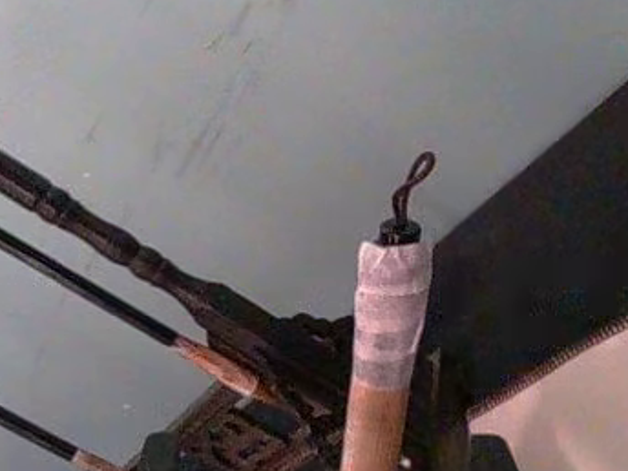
> What's the depth of the point at [537, 408] in this frame? Roughly is fine. Don't use digits.
two hundred ninety-two millimetres
> Does the handle @ [364, 450] fall at a range of less than 100 millimetres from the camera? Answer yes or no.
no
> Estimate the real-world distance between the handle @ [364, 450] and the point at [112, 13]. Roughly is fine. Don't use digits.
three hundred eighteen millimetres
> How far do you reckon the point at [251, 408] is from the point at [477, 10]? Roughly is fine. Don't use digits.
two hundred twenty-six millimetres
